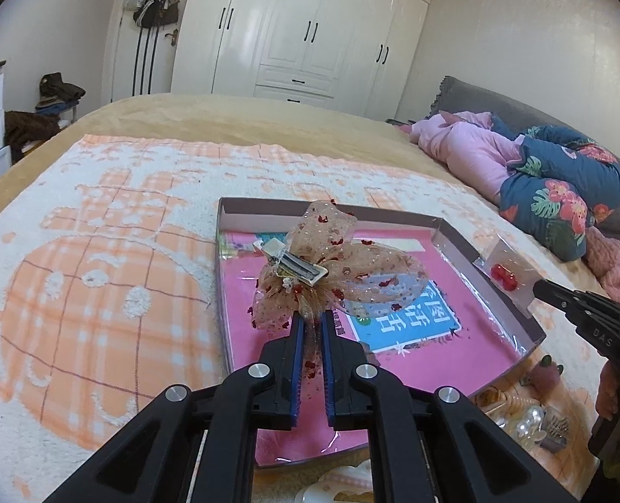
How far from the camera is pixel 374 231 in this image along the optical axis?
32.3 cm

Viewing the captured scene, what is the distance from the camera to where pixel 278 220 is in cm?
27.6

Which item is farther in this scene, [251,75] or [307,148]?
[251,75]

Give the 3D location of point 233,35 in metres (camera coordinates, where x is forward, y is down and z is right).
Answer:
(1.719, -1.929, -0.681)

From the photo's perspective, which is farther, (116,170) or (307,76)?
(307,76)

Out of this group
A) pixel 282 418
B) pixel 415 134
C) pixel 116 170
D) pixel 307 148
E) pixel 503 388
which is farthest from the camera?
pixel 415 134

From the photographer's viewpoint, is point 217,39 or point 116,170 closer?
point 116,170

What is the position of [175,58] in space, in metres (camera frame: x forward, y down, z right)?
(1.678, -1.732, -1.196)

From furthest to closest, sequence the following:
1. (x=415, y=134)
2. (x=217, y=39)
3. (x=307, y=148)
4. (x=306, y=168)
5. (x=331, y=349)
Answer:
(x=217, y=39), (x=415, y=134), (x=307, y=148), (x=306, y=168), (x=331, y=349)

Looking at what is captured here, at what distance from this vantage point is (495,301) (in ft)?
0.859

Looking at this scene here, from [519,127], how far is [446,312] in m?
1.714

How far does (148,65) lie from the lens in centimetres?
193.5

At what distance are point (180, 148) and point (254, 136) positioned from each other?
209mm

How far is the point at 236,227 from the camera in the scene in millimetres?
262

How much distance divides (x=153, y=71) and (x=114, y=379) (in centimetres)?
318.3

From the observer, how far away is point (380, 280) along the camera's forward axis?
0.111 metres

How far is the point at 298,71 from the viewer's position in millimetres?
2119

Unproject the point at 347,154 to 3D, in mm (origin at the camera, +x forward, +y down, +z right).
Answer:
(642, -247, 96)

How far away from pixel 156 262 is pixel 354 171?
0.406 meters

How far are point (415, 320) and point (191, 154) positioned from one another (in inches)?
16.36

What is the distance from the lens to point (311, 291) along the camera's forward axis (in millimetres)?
115

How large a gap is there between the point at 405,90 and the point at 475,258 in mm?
2942

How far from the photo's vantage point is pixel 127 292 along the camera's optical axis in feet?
0.548
